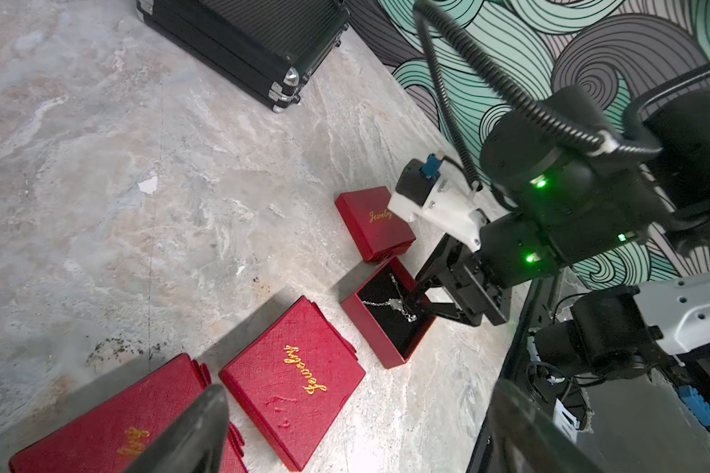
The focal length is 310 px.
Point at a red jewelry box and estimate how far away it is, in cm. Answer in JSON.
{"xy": [295, 375], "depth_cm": 23.7}
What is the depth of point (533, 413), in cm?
7.8
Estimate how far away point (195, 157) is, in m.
0.329
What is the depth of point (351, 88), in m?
0.570
